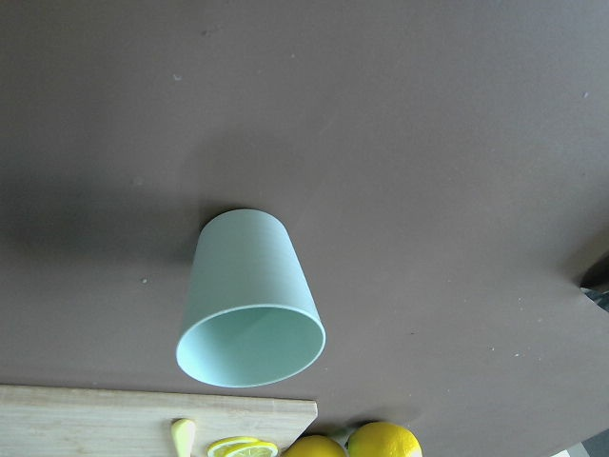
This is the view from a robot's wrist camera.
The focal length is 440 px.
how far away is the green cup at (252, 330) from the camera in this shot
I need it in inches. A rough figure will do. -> Close to 11 inches.
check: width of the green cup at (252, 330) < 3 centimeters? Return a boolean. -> False
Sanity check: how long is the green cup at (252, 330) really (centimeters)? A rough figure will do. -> It comes to about 10 centimeters.
